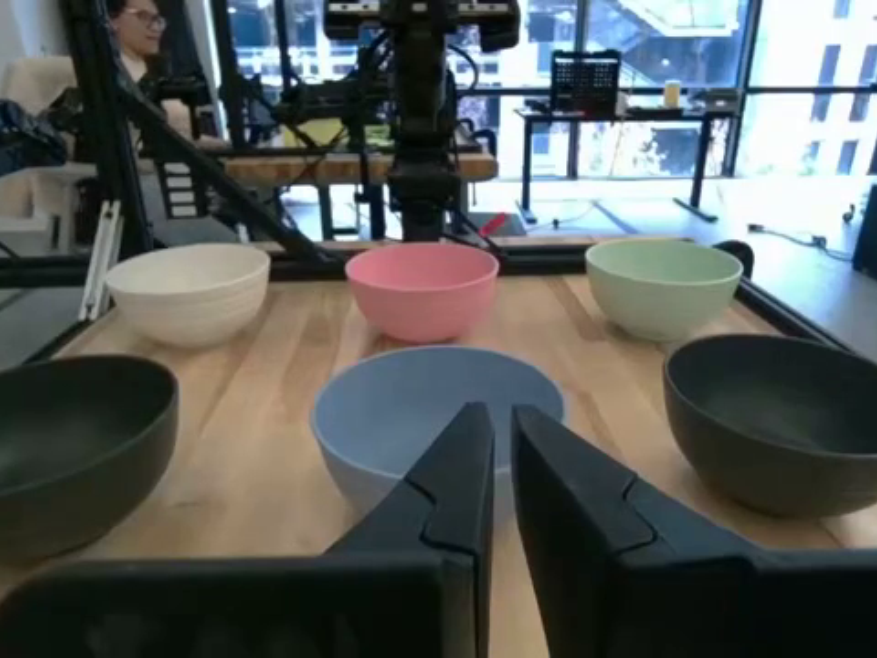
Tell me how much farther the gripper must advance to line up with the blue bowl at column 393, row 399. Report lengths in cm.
25.8
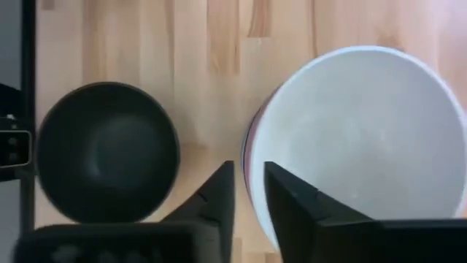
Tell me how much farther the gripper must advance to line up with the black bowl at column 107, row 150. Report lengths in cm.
16.8
